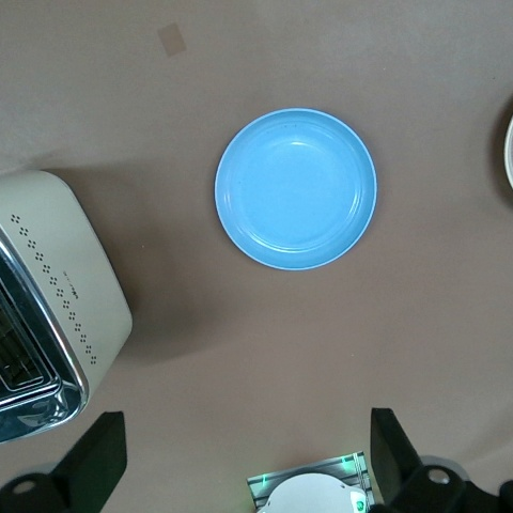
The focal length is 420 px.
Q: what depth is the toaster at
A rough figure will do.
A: 373 mm
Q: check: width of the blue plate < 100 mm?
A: No
